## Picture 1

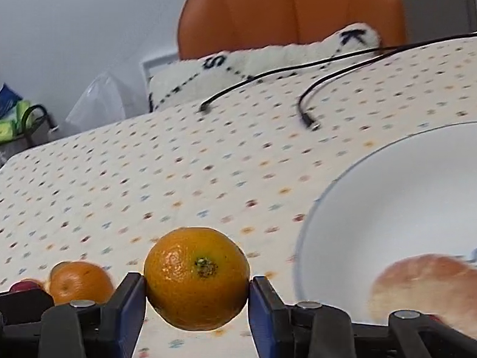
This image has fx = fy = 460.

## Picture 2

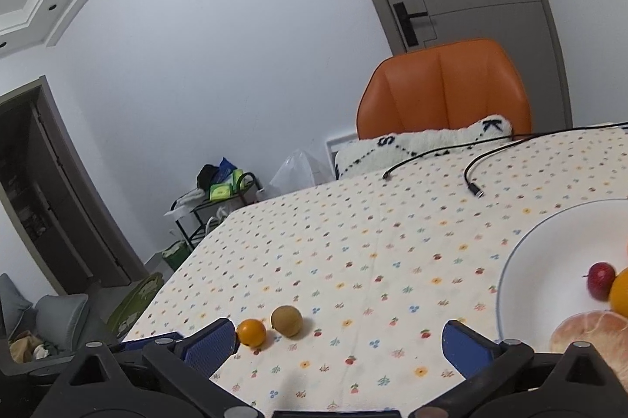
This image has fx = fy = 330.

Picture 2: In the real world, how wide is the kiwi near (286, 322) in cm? 2.8 centimeters.
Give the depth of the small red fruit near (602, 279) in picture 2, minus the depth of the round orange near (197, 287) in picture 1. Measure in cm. 3.2 centimeters.
